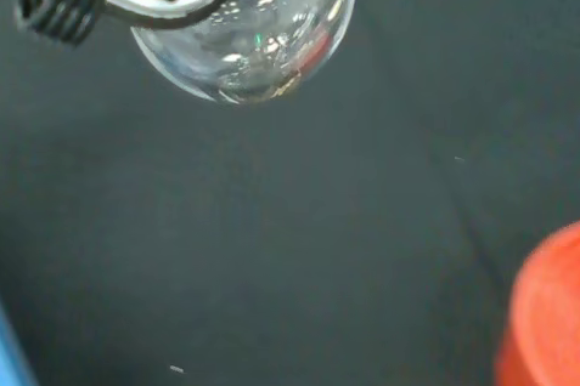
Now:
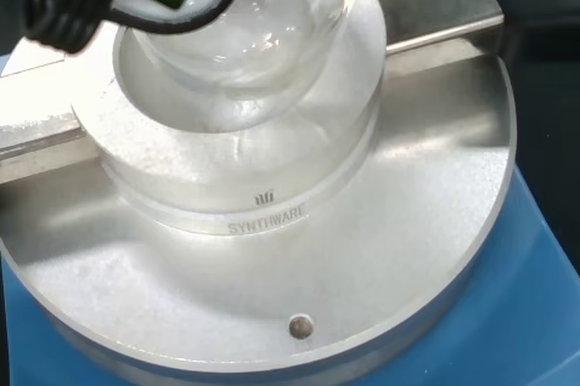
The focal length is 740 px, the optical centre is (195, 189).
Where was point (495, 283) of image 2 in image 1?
out of view
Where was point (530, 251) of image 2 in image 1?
out of view
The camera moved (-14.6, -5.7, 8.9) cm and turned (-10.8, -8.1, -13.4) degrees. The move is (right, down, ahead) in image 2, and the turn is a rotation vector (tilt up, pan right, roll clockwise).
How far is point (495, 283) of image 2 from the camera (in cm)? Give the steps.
In image 1: out of view, so can't triangulate
Estimated depth ≈ 20.7 cm
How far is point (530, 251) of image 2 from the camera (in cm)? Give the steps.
In image 1: out of view, so can't triangulate
Estimated depth ≈ 21.0 cm
